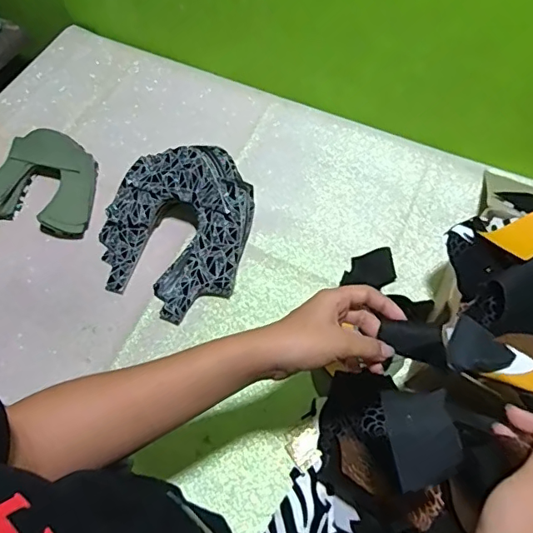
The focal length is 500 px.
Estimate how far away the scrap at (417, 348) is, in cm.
41.4
